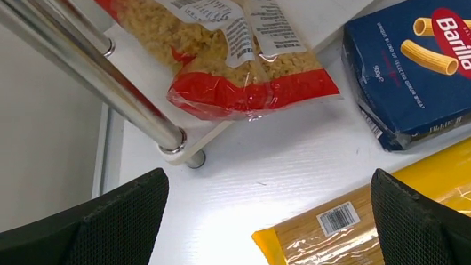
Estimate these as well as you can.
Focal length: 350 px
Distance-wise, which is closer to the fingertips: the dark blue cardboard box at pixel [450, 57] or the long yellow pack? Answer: The long yellow pack.
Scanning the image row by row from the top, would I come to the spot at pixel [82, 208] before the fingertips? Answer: No.
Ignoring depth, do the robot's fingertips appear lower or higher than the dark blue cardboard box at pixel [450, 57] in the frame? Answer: Lower.
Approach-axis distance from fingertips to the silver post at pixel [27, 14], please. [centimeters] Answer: 7.2 cm.
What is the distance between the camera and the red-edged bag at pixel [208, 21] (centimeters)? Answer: 30.8 cm.
